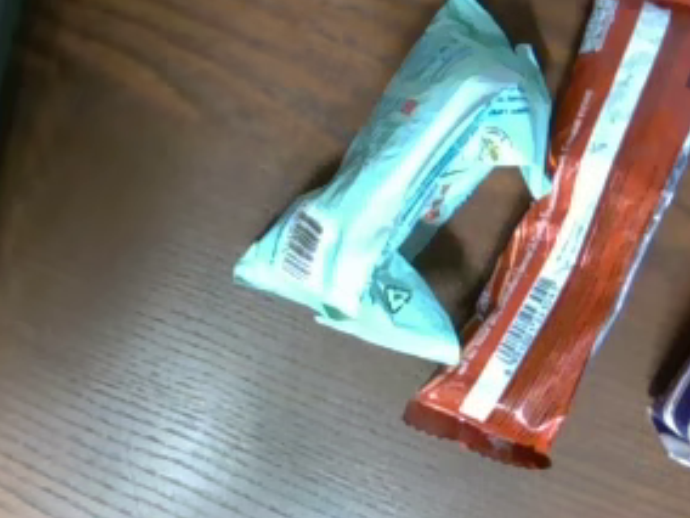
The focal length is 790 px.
Guess how far the spot at (606, 76) is from the lens. A rough figure will do.
=> About 26cm.
Say the depth of the spot at (251, 47). A rough figure will do.
=> About 29cm.
What distance separates the spot at (6, 23) from the camera? A rough figure will do.
=> About 27cm.
Tell me how far into the scene the spot at (137, 13) sits, measured from the camera. A rough figure will do.
=> About 29cm.
How far back is the spot at (251, 429) relative to the spot at (620, 93), as seen by the camera? A rough figure will do.
=> About 5cm.
Report the depth value at the spot at (74, 35). A rough figure will do.
=> About 29cm.
how far apart the spot at (251, 47) and the spot at (6, 23)
A rough figure will do.
=> About 9cm.
The spot at (606, 76) to the spot at (137, 13), how far? A rough figure will do.
=> About 17cm.
